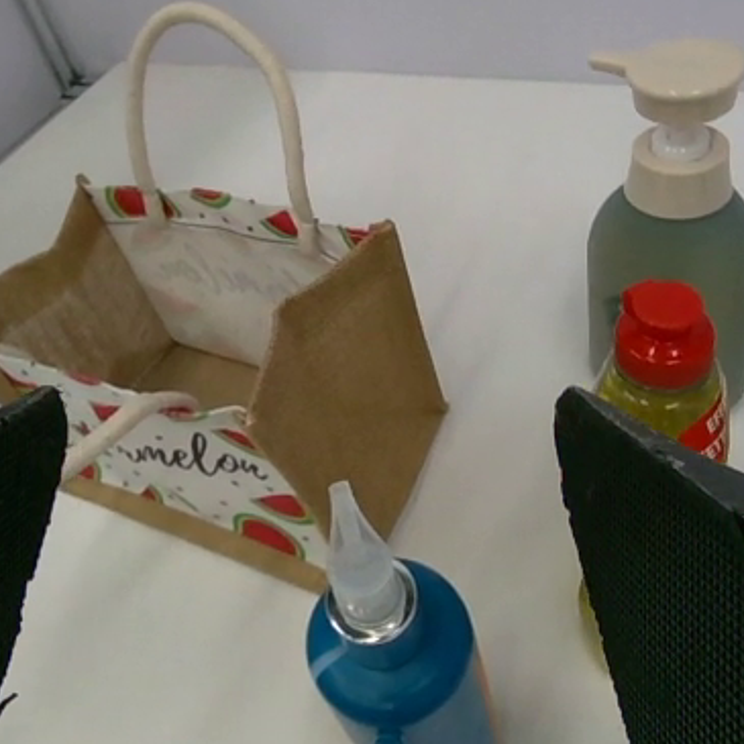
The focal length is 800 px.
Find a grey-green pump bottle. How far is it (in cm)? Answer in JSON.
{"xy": [677, 223], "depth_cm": 36.3}
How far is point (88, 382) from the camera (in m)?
0.363
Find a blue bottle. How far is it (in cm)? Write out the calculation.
Location: (396, 669)
Endpoints: (308, 654), (468, 614)
Span in the image = √((468 − 308)² + (654 − 614)²) = 165 px
Actual span ≈ 5.4 cm
Distance = focal length × actual span / span in the image = 800 × 5.4 / 165 = 26.2 cm
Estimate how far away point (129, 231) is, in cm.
48.8
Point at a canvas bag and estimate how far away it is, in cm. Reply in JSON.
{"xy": [200, 302], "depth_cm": 52.2}
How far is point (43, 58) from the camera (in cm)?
100.5
